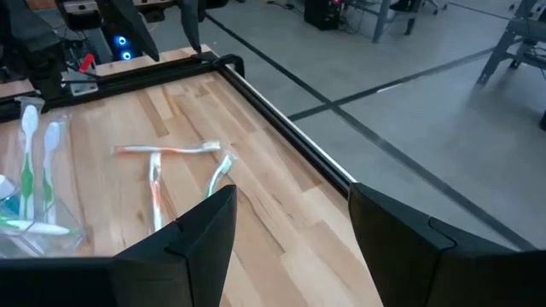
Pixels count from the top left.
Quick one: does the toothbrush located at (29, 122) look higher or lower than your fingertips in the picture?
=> The toothbrush located at (29, 122) is higher in the picture.
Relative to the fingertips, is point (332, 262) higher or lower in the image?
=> Point (332, 262) is lower in the image.
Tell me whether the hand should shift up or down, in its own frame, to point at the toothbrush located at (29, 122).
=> It's down.
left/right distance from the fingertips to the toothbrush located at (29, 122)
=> Estimate: 28.5 cm to the left.
